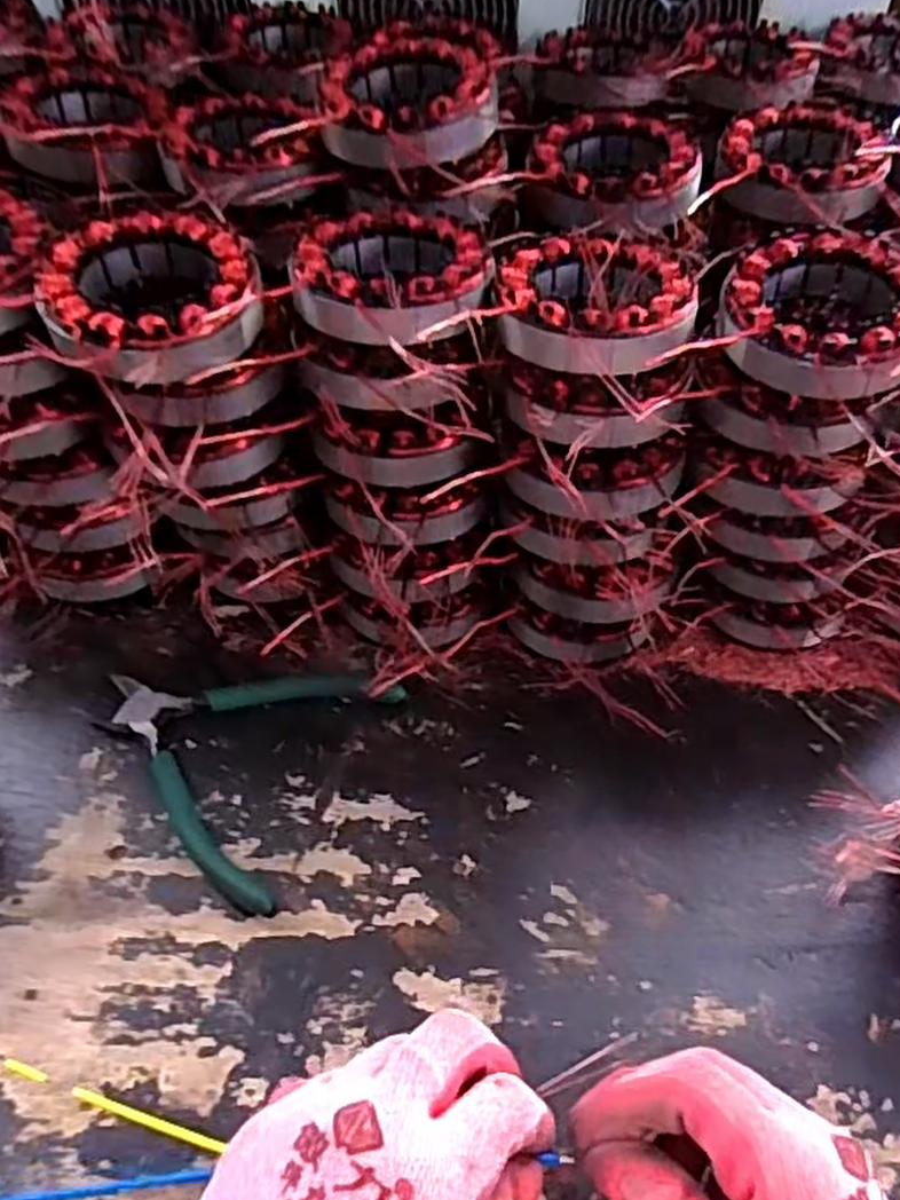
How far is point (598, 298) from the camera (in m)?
0.366
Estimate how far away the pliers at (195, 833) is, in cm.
43.5
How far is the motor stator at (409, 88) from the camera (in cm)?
43.3
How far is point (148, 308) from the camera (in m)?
0.356
